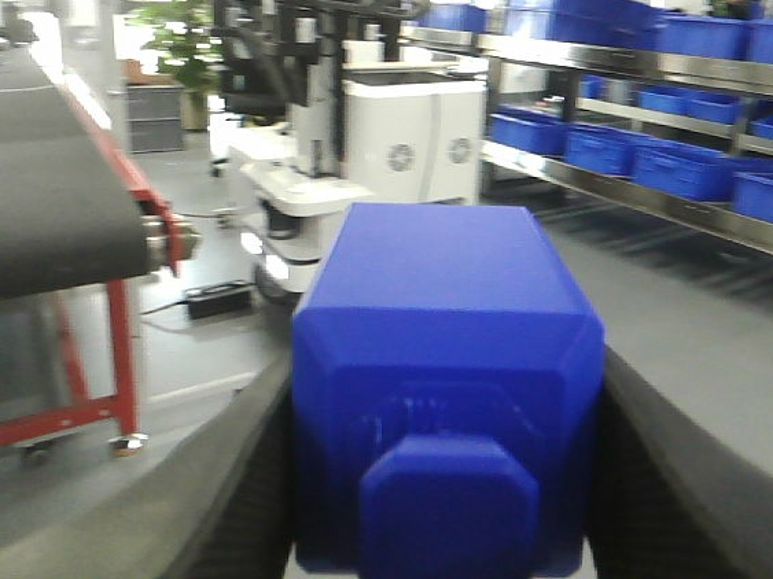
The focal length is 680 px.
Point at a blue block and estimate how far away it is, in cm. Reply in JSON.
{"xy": [448, 335], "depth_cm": 9.4}
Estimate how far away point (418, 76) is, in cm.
231.5
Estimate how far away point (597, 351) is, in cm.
10.0
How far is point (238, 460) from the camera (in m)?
0.082
